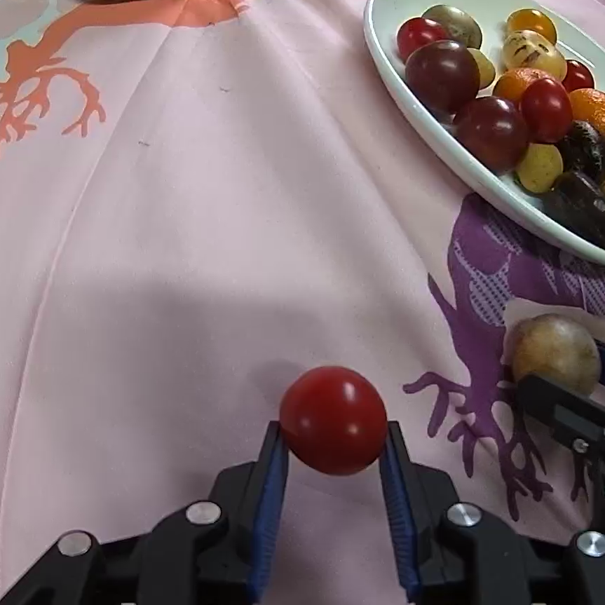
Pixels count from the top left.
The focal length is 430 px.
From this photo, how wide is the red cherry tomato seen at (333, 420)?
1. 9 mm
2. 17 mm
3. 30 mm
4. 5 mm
3. 30 mm
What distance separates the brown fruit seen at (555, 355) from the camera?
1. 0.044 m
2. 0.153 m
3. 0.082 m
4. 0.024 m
2. 0.153 m
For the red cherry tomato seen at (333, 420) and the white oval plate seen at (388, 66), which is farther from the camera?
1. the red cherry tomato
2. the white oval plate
2. the white oval plate
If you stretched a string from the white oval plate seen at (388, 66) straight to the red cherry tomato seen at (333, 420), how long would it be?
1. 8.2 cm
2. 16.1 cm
2. 16.1 cm
